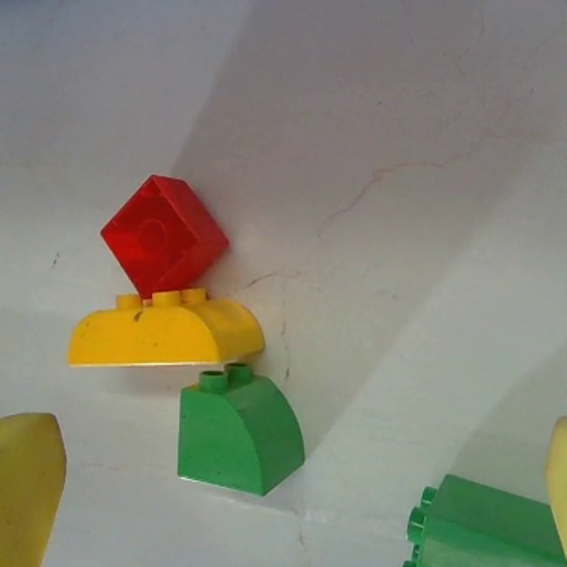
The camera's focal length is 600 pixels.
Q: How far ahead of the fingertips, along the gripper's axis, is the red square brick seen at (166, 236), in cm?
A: 11.4 centimeters
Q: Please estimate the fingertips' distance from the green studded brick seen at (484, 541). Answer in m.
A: 0.089 meters
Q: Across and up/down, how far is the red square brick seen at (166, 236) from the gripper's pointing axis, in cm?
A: left by 4.8 centimeters / down by 2.2 centimeters
